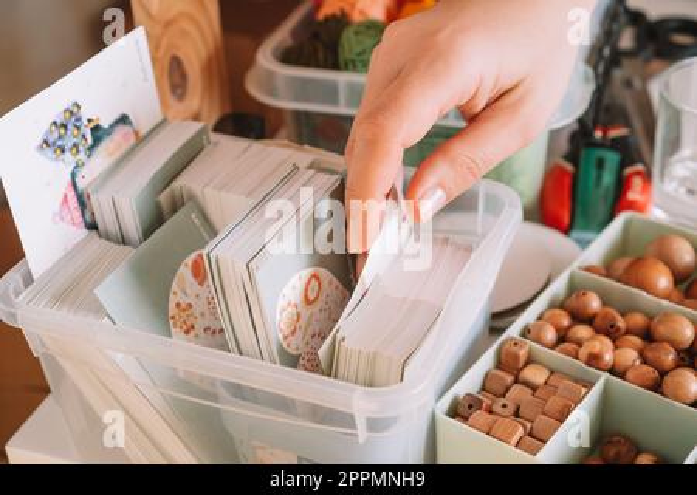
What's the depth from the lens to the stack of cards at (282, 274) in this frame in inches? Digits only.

23.9

